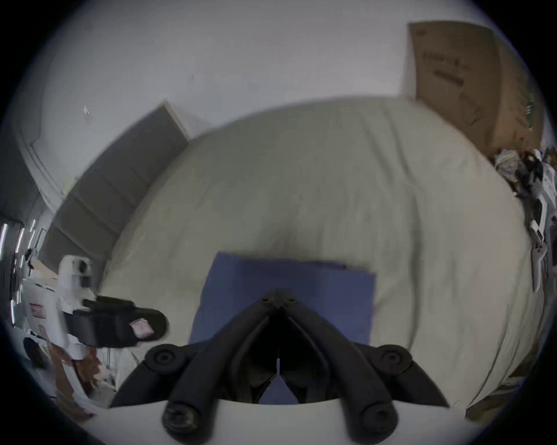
- Has pixel (316, 216) got more than 600 millimeters of space between it and the camera? (yes/no)
- no
- how much further is pixel (222, 126) than pixel (417, 166) from the cam
- 608 millimeters
- Which is closest to the camera between pixel (406, 234) and pixel (166, 220)?
- pixel (406, 234)
- need distance pixel (222, 126) to pixel (316, 216)
- 925 millimeters
- Checking: how far is pixel (272, 200) from my camera right now?
- 322 millimeters
